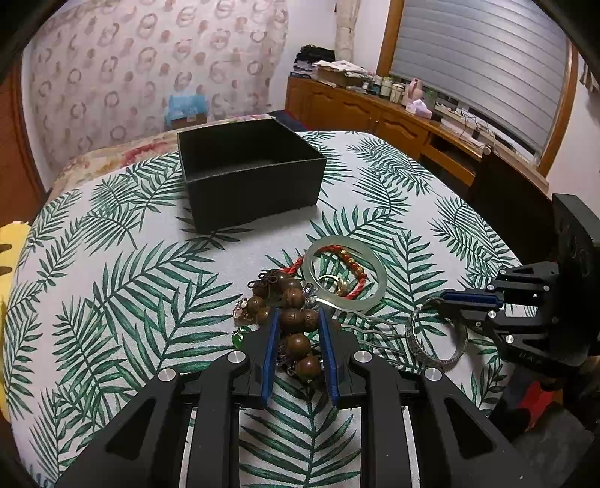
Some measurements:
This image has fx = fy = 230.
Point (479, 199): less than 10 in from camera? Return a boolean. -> false
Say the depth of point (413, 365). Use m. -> ~0.141 m
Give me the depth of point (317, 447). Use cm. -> ~10.0 cm
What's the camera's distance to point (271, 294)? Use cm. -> ~14.4 cm
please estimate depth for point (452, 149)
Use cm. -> ~102.6 cm
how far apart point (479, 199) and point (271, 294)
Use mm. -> ~872 mm
